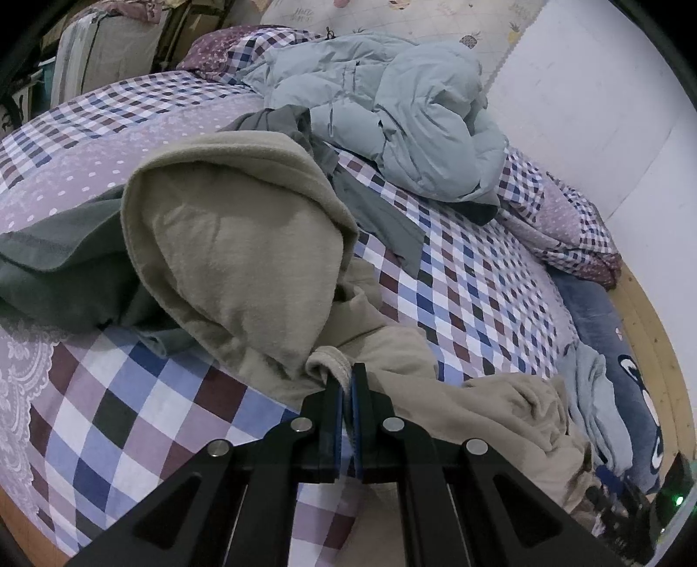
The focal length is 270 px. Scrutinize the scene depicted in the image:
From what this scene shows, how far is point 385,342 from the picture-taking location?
6.40 inches

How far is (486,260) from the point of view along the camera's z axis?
46.1 centimetres

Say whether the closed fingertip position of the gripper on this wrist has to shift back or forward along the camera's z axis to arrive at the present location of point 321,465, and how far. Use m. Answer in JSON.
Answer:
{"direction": "back", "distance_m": 0.068}

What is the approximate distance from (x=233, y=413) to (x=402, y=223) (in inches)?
13.21

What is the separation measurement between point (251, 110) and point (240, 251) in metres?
0.496

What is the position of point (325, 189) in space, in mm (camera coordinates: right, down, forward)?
(-9, -58, 129)

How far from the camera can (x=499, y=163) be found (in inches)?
16.54

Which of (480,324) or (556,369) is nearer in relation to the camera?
(480,324)

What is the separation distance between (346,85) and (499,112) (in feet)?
2.853

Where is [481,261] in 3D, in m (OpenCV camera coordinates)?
(0.253, -0.075, 0.442)

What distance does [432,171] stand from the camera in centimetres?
39.8

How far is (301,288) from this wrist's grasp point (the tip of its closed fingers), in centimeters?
4.6

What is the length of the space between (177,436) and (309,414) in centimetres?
8.5

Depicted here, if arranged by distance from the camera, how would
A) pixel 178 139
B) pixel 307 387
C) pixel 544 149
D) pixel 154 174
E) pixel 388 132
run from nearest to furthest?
pixel 154 174
pixel 307 387
pixel 178 139
pixel 388 132
pixel 544 149

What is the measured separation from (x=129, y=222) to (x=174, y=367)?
0.081 metres

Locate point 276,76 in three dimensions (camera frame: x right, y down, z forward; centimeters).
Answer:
(-15.6, -53.2, 45.0)

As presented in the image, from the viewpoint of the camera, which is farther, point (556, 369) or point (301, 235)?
point (556, 369)

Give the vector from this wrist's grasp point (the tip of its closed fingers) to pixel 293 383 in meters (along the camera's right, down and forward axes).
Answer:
(-0.027, 0.009, 0.010)

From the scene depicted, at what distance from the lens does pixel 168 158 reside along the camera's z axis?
0.277 ft

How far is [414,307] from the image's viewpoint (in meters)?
0.278

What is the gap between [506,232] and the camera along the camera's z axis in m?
0.736

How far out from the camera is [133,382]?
0.356 ft

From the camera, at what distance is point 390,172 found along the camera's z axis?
43.1 centimetres

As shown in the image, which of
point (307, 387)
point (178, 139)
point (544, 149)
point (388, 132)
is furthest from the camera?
point (544, 149)

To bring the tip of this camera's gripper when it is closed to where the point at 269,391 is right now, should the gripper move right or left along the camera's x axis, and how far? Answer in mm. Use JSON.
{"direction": "left", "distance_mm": 41}

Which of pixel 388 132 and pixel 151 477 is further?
pixel 388 132

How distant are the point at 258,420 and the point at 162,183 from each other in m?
0.129
